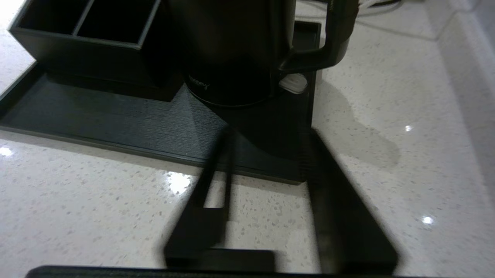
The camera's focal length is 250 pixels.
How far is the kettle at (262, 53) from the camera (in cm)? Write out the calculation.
Real size ≈ 15.1 cm
Opposite edges: (179, 53), (344, 53)
Size in the image = 344 − 179 = 165 px
Depth = focal length × real size / size in the image = 250 × 15.1 / 165 = 22.9 cm
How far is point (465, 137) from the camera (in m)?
0.253
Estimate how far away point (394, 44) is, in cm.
33.4
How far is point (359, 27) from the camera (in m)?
0.359
